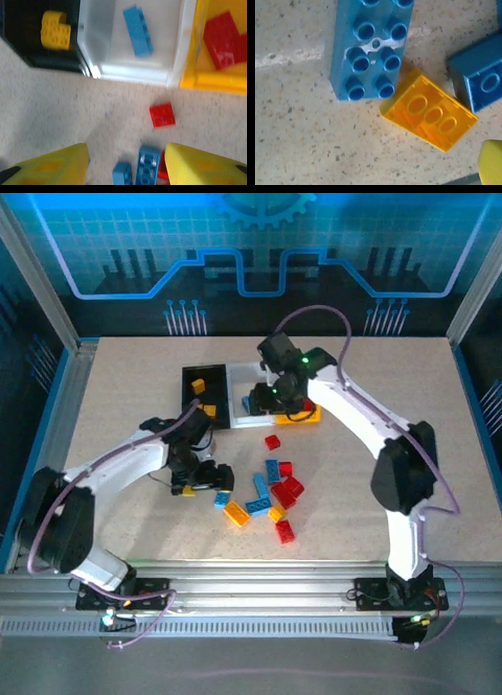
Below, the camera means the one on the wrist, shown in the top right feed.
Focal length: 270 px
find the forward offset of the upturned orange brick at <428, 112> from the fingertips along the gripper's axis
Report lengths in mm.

That'd be 57 mm.

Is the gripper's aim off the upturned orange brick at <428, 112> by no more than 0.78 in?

no

